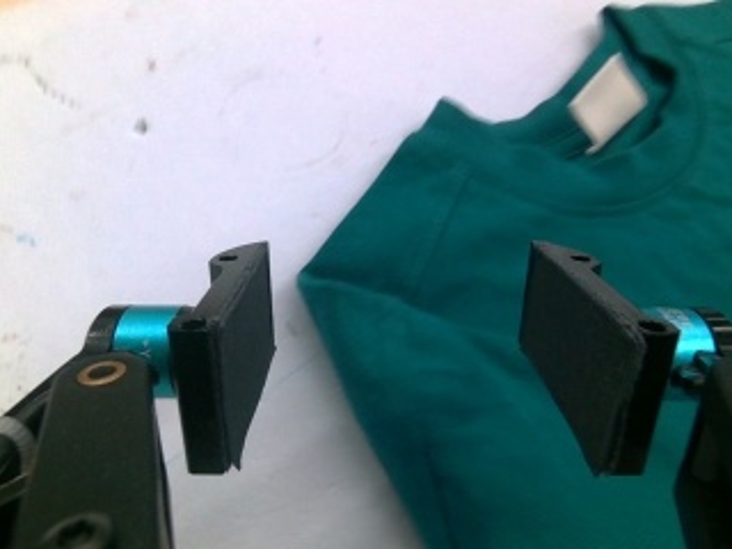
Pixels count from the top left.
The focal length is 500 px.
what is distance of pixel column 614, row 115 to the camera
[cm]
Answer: Around 19.2 cm.
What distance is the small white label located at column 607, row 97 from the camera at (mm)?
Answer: It's 191 mm away.
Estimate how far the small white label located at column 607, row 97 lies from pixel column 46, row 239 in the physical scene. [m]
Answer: That's roughly 0.209 m.
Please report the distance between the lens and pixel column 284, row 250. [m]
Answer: I'd say 0.170 m.
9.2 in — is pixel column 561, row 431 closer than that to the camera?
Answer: yes
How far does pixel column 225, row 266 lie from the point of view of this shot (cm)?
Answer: That's 9.7 cm.
